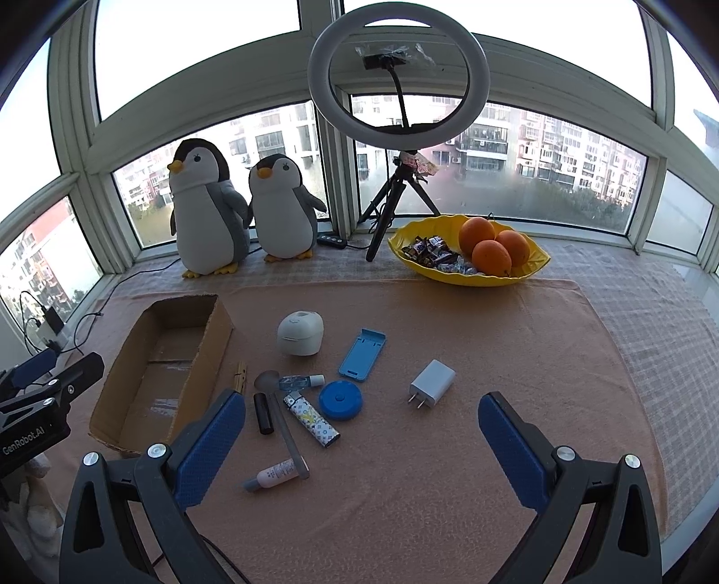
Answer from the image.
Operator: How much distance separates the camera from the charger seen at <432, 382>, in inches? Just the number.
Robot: 11.9
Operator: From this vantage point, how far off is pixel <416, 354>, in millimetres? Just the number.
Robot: 360
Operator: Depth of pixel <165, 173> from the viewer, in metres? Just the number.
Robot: 0.522
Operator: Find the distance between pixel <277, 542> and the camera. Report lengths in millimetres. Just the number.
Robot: 196
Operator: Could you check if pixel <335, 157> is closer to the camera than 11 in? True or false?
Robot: false
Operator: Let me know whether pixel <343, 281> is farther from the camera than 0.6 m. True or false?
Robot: false
